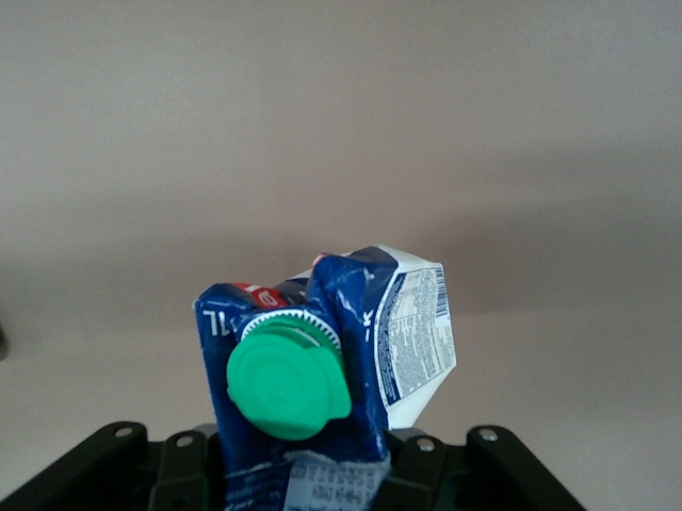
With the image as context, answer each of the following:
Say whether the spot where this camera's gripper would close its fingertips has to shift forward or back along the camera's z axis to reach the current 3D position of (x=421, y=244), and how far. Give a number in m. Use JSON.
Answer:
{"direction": "forward", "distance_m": 0.252}

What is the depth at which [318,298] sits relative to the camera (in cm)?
11.0

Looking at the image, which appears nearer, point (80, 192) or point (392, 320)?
point (392, 320)

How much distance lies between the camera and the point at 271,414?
0.104 meters

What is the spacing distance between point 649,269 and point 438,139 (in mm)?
246

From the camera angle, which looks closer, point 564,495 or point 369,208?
point 564,495

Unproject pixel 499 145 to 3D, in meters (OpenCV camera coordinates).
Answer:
(0.143, -0.103, 0.378)

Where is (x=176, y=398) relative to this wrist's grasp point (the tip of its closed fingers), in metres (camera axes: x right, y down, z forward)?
(-0.200, 0.118, 0.352)

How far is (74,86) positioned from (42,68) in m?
0.033

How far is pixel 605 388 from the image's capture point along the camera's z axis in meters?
0.451

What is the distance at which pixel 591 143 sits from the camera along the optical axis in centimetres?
36.9

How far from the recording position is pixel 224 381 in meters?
0.108

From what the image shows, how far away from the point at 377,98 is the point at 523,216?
179 millimetres

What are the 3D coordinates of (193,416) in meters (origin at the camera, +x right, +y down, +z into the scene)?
(-0.191, 0.204, 0.522)

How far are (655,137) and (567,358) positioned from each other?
233mm

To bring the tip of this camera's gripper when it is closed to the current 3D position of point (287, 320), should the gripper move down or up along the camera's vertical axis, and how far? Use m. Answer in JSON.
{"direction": "up", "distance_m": 0.044}

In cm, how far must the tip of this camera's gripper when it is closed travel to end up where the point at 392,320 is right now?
5.9

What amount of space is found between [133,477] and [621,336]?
475 mm

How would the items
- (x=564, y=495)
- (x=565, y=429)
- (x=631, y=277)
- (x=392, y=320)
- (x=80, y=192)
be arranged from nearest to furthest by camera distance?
(x=564, y=495) → (x=392, y=320) → (x=631, y=277) → (x=80, y=192) → (x=565, y=429)

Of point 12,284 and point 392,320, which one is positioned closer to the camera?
point 392,320

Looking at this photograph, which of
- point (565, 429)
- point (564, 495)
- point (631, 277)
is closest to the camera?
point (564, 495)

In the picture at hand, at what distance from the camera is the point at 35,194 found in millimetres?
440

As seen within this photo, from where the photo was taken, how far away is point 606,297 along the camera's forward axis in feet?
1.365

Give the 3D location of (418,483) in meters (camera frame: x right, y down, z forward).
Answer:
(0.017, 0.051, 0.091)

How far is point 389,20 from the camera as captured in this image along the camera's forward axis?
353 millimetres

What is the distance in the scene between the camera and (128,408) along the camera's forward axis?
1.736 feet

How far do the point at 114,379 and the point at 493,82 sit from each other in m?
0.544
